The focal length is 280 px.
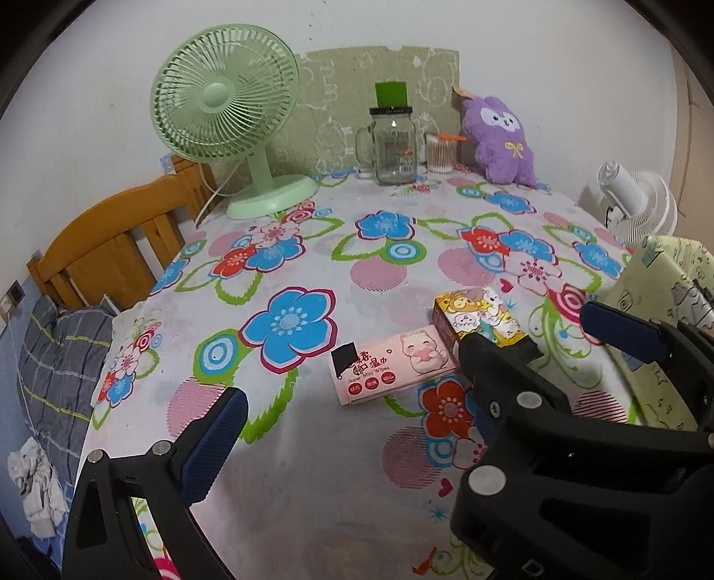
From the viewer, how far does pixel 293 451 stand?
0.145 m

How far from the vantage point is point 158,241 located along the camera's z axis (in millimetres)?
541

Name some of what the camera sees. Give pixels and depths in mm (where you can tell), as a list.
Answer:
- pink wipes pack [393,366]: 171 mm
- flowered tablecloth [290,250]: 308 mm
- wooden headboard [116,237]

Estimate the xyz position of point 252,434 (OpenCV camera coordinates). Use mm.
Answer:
(-68, 78, 154)

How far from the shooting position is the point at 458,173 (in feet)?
1.566

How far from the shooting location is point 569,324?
0.185 m

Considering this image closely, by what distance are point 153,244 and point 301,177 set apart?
1.436 feet

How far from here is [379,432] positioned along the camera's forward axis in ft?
0.493

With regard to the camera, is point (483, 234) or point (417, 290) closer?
point (417, 290)

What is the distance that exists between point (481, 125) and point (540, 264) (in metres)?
0.350

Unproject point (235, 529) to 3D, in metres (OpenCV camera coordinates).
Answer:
(-0.071, 0.124, 0.108)

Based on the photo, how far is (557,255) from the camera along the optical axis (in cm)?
25.4

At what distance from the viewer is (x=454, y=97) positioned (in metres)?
0.428

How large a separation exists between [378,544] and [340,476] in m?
0.045

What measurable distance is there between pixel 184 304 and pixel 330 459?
233mm

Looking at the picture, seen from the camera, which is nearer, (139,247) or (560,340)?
(560,340)

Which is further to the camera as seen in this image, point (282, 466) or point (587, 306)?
point (282, 466)

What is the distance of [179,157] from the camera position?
0.413m
